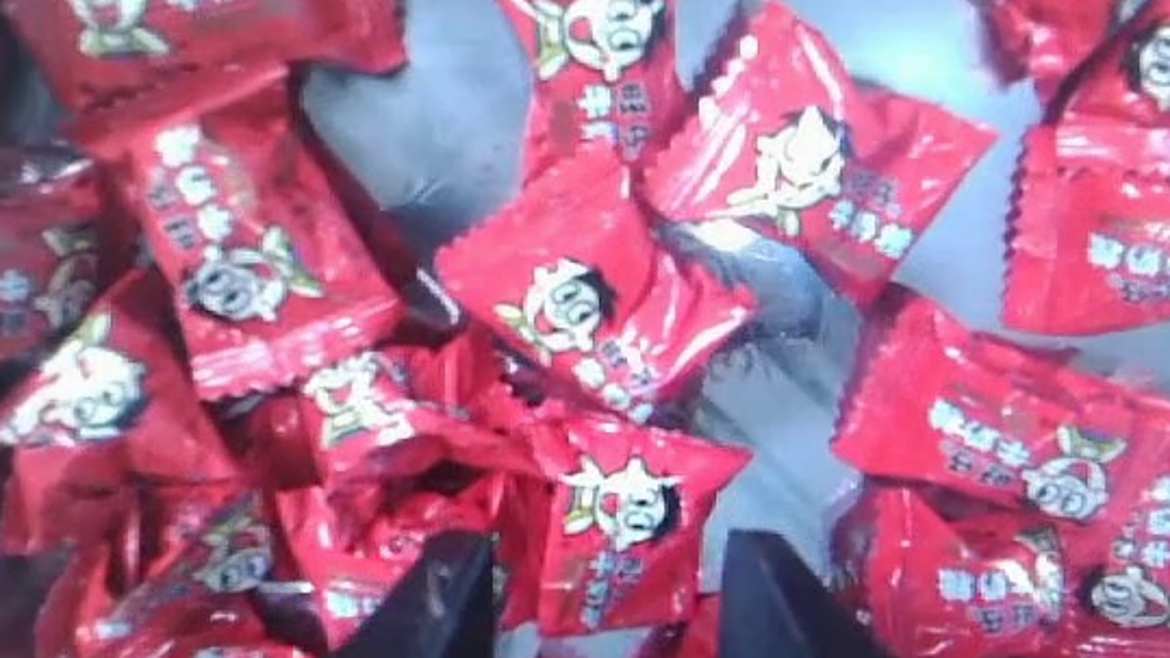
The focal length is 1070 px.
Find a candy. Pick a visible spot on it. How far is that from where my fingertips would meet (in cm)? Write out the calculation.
Where the fingertips would meet: pixel (615, 605), depth ≈ 12.0 cm
Candy: pixel (843, 170), depth ≈ 13.6 cm
Forward = object depth - fingertip depth = 13.6 - 12.0 = 1.6 cm
Right of the fingertips ≈ 2.9 cm
Down from the fingertips ≈ -5.1 cm
Distance = √(forward² + right² + down²) = √(1.6² + 2.9² + (-5.1)²) = 6.1 cm
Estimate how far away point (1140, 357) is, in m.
0.163
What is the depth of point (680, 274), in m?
0.139
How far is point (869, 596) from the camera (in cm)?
15.7
